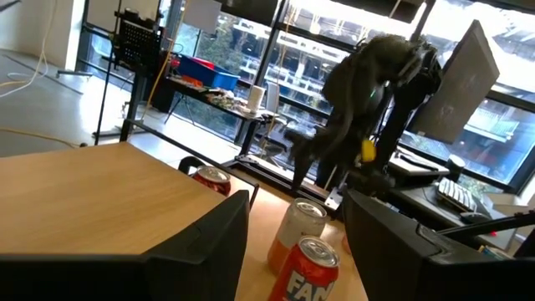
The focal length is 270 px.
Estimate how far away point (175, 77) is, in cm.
241.5
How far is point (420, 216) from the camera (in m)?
0.899
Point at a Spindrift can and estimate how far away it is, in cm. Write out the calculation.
Location: (305, 216)
Edge pixels: (278, 272), (314, 201)
Apparent span = sqrt((314 - 278)^2 + (272 - 201)^2) = 80 px
True span: about 12.8 cm
Depth = focal length * true span / apparent span = 270 * 12.8 / 80 = 43.2 cm
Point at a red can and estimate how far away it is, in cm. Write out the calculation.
Location: (307, 278)
Edge pixels: (284, 264), (332, 287)
Apparent span = sqrt((332 - 284)^2 + (287 - 264)^2) = 53 px
True span: about 6.0 cm
Depth = focal length * true span / apparent span = 270 * 6.0 / 53 = 30.6 cm
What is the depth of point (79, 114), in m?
2.945
